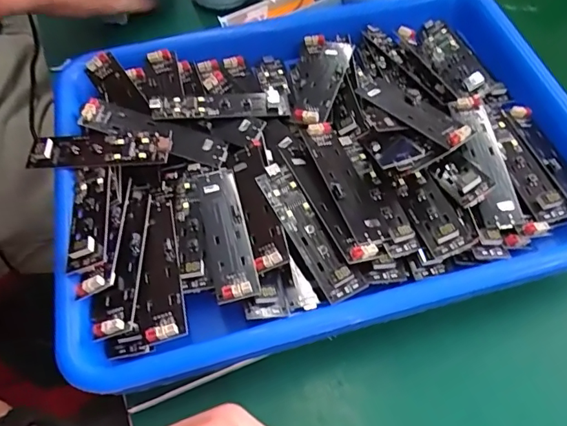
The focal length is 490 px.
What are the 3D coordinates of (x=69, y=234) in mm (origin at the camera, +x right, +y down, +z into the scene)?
(-121, 13, 284)

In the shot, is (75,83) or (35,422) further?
(75,83)

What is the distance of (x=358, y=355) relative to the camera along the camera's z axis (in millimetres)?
265

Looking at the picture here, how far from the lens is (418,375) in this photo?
0.260 meters

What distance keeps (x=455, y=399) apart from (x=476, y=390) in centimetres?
1.4

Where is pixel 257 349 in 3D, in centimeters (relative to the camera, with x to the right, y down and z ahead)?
(-1.3, 6.8, 24.1)

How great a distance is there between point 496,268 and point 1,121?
1.502ft

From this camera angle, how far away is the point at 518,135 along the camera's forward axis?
31.6 centimetres

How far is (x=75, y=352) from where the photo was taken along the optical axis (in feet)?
0.808

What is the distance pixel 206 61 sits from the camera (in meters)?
0.380

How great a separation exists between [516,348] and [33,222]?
42.8 centimetres

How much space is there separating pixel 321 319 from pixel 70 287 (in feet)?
0.443

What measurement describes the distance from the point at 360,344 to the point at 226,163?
143 millimetres

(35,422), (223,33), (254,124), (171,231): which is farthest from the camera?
(223,33)

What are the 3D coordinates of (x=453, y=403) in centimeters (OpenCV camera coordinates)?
(9.4, 10.5, 25.7)

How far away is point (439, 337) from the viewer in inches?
10.46

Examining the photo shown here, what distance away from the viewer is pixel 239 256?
0.903ft

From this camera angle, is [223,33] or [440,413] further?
[223,33]

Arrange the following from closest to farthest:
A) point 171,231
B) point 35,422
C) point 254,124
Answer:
point 35,422 → point 171,231 → point 254,124

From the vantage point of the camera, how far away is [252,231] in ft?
0.947

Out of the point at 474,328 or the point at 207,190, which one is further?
the point at 207,190

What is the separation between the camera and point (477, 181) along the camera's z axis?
0.909 feet

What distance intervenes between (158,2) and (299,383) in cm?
38.0
